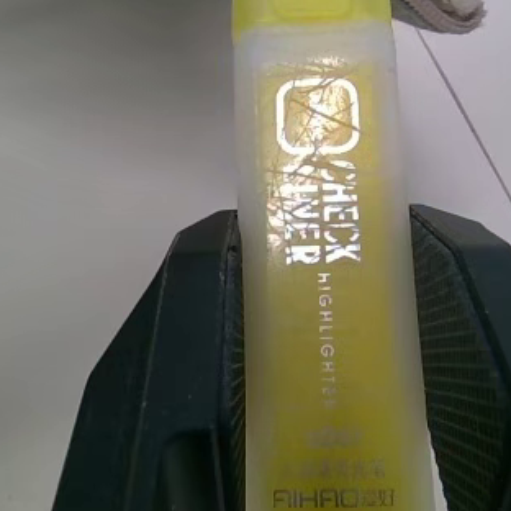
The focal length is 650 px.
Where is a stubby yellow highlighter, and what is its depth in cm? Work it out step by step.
Location: (316, 194)
Edge pixels: (239, 217), (406, 212)
Apparent size = sqrt((406 - 239)**2 + (217 - 212)**2) = 167 px
Real size ~ 2.2 cm
Distance from the camera = focal length * real size / apparent size = 650 * 2.2 / 167 = 8.6 cm
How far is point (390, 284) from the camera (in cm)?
8.2
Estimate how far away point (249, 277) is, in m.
0.08
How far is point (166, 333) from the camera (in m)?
0.07
